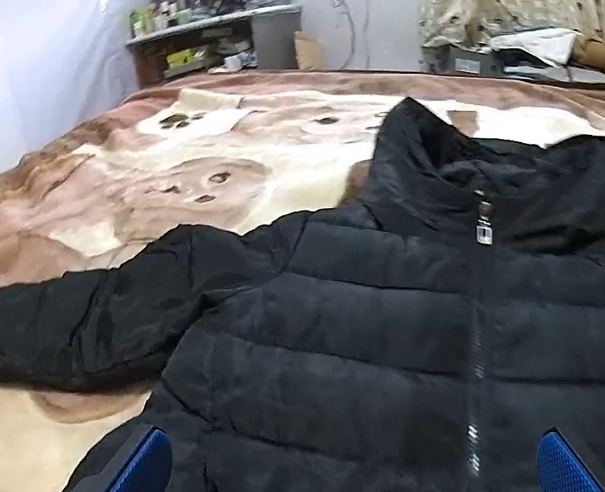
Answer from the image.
Which lies at a shorter distance from the camera: the black quilted jacket seen at [426, 398] or the spot at [172, 108]?
black quilted jacket seen at [426, 398]
Distance from camera: which is greater, the spot at [457, 272] or the spot at [34, 288]?
spot at [34, 288]
How far back from the lens is the spot at [207, 69]? Report lengths in feet. Digits only.
6.0
What depth does the camera see the spot at [572, 22] at? Report lengths in feet. Digits only.
4.7
Range to the spot at [200, 46]? Report lengths in feet. Digits only.
6.2
How far does the camera sit from the spot at [273, 15]? Report lengths in feet. Digits only.
5.7
